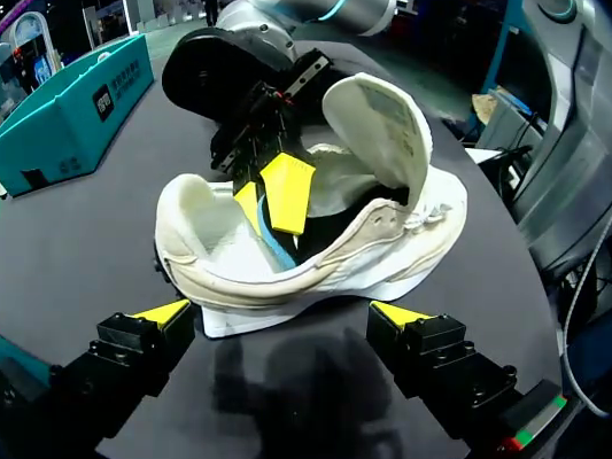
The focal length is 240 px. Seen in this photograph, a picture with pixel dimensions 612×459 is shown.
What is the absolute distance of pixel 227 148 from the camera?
0.185 m

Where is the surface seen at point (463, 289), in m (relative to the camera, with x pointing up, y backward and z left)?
(-0.065, -0.211, -0.166)

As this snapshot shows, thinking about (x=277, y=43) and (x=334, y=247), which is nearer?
(x=334, y=247)

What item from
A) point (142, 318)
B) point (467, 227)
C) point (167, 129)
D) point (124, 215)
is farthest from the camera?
point (167, 129)

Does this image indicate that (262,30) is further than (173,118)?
No

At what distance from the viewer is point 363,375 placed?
16.7 cm

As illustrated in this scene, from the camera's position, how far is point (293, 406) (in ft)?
0.491

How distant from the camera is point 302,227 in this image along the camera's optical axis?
13.1 cm

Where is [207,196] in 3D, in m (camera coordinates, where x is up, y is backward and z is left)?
(0.021, -0.146, 0.063)

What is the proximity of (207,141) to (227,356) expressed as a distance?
0.902 ft

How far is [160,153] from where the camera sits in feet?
0.947

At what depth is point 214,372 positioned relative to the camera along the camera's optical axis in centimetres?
15.8

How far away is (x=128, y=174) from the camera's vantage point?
0.860 ft

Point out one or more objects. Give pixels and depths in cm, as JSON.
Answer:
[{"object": "thin blue insole", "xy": [273, 247], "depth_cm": 13.0}]

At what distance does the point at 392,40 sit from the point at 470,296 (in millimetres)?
5834

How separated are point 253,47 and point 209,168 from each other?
0.168 meters

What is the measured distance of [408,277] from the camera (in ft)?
0.608

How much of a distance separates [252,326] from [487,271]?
0.852 ft
